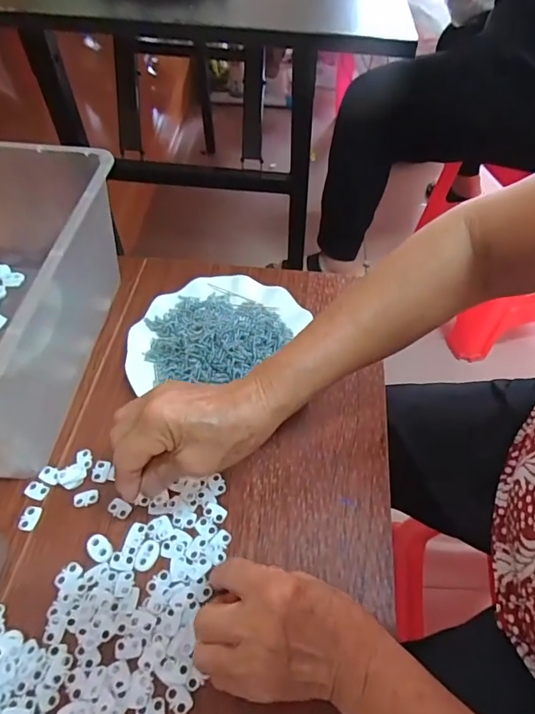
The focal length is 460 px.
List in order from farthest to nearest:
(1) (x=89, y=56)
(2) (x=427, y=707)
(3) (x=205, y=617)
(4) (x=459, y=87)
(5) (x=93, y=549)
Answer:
1. (4) (x=459, y=87)
2. (1) (x=89, y=56)
3. (5) (x=93, y=549)
4. (3) (x=205, y=617)
5. (2) (x=427, y=707)

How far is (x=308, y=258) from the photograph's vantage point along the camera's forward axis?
1.271m

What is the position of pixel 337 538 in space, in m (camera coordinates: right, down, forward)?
(0.061, 0.151, 0.381)

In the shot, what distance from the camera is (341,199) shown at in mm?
1137

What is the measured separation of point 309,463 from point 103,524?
0.579 feet

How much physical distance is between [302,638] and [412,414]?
0.800 feet

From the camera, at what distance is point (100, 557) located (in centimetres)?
37.1

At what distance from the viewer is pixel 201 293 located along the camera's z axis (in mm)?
513

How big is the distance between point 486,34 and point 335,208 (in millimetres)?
476

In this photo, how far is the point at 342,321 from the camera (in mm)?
321

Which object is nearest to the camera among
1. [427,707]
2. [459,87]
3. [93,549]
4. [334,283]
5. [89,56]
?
[427,707]

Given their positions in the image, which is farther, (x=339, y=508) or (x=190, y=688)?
(x=339, y=508)

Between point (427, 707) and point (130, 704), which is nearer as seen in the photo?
point (427, 707)

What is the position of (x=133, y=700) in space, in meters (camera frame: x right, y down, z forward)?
(-0.086, 0.225, 0.316)

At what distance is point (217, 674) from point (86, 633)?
10.9 cm

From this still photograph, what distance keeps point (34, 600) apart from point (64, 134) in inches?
25.47

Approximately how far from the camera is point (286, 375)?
318mm

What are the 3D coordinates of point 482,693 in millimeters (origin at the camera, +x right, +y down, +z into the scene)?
(168, 260, 346)

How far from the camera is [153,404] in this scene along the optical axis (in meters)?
0.305

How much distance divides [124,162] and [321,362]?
59.9 centimetres

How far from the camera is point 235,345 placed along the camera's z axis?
0.446 metres

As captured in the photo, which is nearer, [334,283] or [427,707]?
[427,707]

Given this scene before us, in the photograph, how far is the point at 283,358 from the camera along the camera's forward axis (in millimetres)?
327
